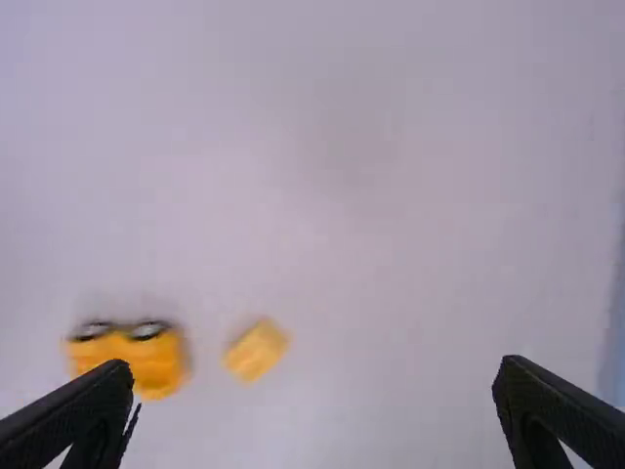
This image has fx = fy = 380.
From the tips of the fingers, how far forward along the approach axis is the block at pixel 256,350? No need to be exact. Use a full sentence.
The forward distance from the fingertips along the tool axis to the block at pixel 256,350 is 17 cm.
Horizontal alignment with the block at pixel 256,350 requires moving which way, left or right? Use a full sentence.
The side of the gripper that the block at pixel 256,350 is on is the left.
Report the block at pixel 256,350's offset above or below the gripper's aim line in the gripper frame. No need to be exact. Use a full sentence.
In the end effector's frame, the vertical correction needed to align with the block at pixel 256,350 is 14 cm down.
